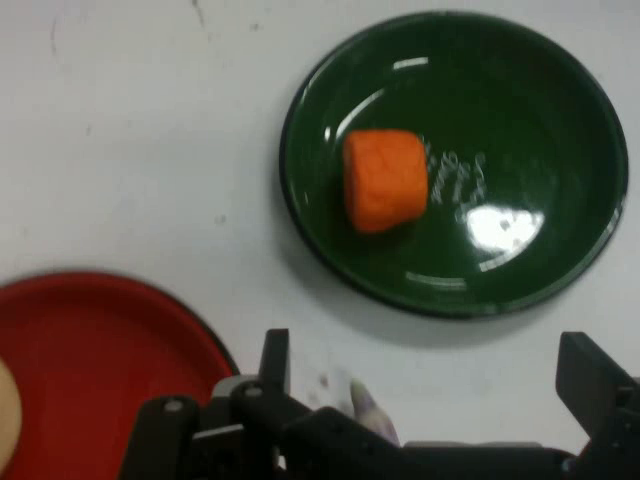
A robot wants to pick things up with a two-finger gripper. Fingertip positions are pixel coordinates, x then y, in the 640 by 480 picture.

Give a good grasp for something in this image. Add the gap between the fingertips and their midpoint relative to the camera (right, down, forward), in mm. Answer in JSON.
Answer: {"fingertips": [[330, 190], [440, 176]], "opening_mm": 72, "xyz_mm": [42, -36, 394]}

